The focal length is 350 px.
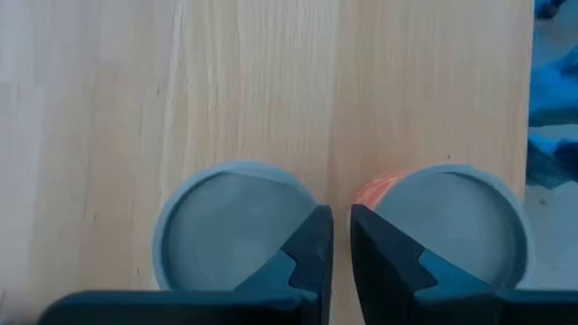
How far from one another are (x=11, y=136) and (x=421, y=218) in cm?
38.5

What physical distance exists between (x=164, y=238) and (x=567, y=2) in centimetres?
149.6

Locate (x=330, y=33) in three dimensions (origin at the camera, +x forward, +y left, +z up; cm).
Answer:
(19.0, -2.3, 7.1)

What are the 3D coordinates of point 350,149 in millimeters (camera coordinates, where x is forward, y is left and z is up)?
(188, -33, 7)

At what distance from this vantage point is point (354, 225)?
93mm

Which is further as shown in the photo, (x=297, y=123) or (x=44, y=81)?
(x=44, y=81)

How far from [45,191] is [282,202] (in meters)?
0.306

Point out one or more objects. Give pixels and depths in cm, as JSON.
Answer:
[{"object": "shelf", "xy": [281, 70], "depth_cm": 18.9}, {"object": "orange-labelled can", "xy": [457, 215], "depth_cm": 13.1}, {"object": "grey-topped can", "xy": [227, 226], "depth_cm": 13.8}]

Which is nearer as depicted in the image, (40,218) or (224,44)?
(224,44)

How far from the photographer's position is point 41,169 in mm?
342

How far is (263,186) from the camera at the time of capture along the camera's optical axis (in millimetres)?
139

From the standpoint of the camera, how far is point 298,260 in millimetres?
68

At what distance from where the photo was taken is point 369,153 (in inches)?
7.38

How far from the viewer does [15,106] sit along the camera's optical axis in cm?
34.4

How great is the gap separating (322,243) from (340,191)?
0.113 metres

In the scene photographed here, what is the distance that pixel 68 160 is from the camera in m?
0.342

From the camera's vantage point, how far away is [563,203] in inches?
44.00
